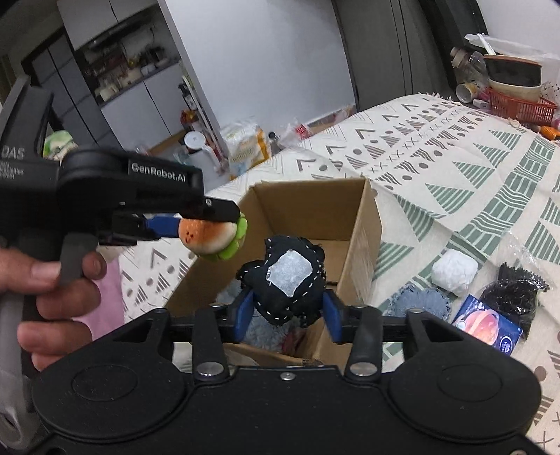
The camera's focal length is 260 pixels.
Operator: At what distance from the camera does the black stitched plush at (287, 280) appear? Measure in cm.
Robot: approx. 13.1 cm
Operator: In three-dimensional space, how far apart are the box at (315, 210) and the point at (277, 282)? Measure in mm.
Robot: approx. 204 mm
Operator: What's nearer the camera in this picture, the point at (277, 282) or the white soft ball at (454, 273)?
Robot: the point at (277, 282)
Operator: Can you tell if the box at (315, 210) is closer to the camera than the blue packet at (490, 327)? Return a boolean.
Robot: false
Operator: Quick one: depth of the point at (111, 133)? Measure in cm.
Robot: approx. 229.0 cm
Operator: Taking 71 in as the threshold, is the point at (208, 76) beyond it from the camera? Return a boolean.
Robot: false
